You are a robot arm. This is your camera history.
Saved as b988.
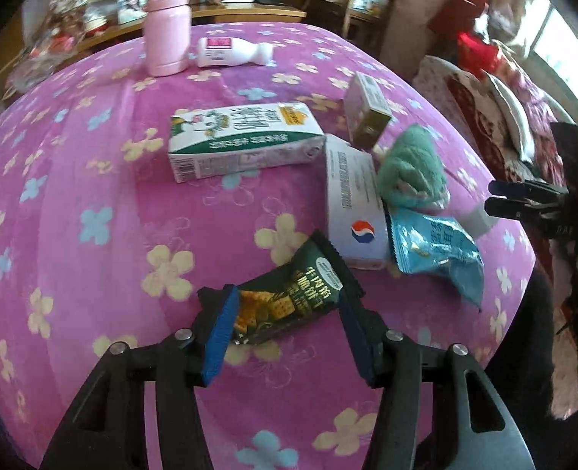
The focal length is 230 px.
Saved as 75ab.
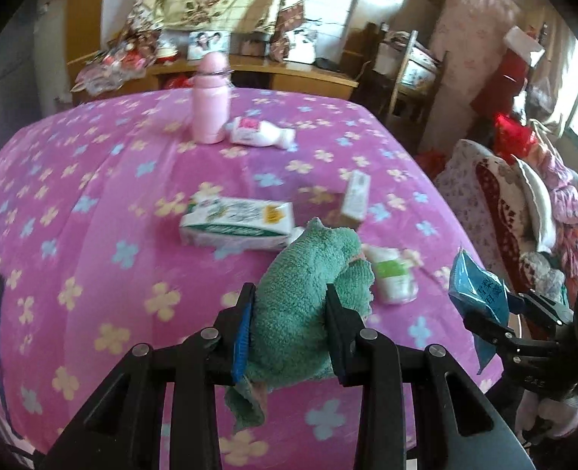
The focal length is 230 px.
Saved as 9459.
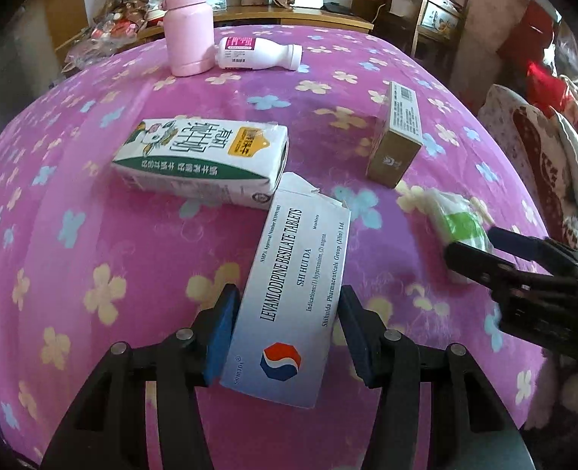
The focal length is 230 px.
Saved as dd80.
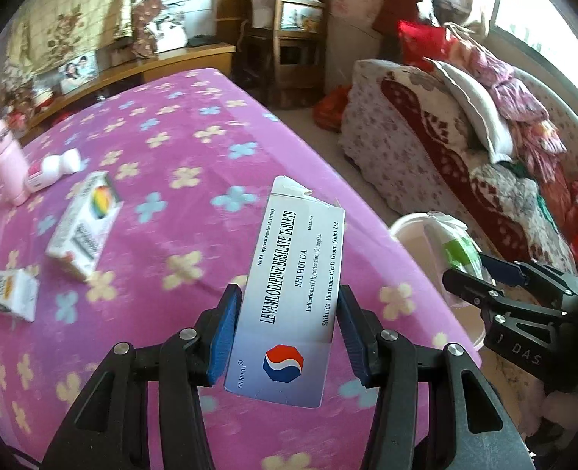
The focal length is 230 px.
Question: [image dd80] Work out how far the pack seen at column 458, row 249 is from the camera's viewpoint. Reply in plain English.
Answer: I'd estimate 145 millimetres.

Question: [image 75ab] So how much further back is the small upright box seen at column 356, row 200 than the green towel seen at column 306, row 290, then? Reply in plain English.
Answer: It's 174 millimetres deeper.

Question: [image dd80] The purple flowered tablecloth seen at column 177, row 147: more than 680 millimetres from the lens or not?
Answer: no

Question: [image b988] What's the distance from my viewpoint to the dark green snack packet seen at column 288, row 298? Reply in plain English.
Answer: Estimated at 125 millimetres.

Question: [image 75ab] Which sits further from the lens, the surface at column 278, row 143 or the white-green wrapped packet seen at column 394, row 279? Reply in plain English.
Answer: The farther one is the surface at column 278, row 143.

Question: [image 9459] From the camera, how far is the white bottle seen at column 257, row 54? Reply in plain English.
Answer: That's 229 millimetres.

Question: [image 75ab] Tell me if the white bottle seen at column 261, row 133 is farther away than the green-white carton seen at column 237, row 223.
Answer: yes

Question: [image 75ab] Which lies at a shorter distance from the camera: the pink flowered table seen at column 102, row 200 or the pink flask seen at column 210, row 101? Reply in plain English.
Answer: The nearer one is the pink flowered table.

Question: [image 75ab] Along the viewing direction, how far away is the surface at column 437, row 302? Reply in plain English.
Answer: About 265 millimetres.

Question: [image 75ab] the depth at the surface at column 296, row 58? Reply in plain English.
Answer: 1260 millimetres or so.

